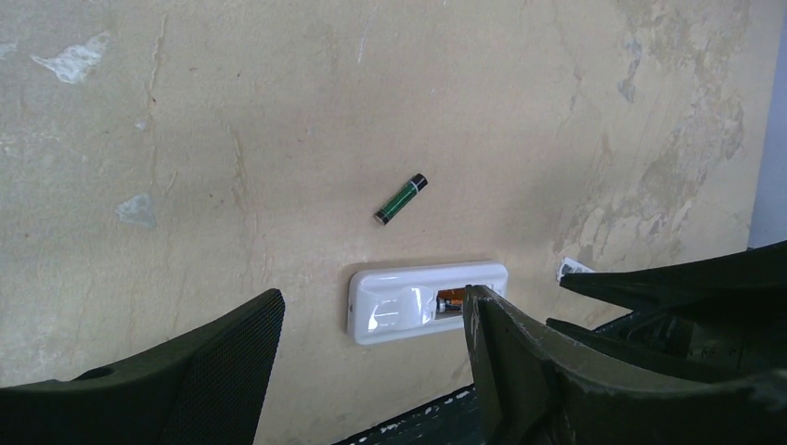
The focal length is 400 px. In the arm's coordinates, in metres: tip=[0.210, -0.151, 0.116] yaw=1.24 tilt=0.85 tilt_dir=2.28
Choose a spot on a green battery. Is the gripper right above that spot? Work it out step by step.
Green battery: pixel (417, 183)
Spot straight below the gripper: (294, 243)
Offset right in the picture ≈ 0.081 m
Offset up in the picture ≈ 0.036 m
Picture right, in the arm's axes = (cos(yaw), sin(yaw)) = (cos(1.24), sin(1.24)) = (0.325, 0.946)
Picture up, in the arm's axes = (-sin(yaw), cos(yaw)) = (-0.946, 0.325)
Move = offset right × picture right + offset up × picture up = 0.081 × (0.325, 0.946) + 0.036 × (-0.946, 0.325) = (-0.008, 0.088) m
Target = tip + move = (0.210, -0.151) + (-0.008, 0.088) = (0.202, -0.063) m
Length of the move = √((-0.008)² + 0.088²) = 0.088 m
Lined up (within 0.02 m)? 0.088 ≥ 0.02, so no
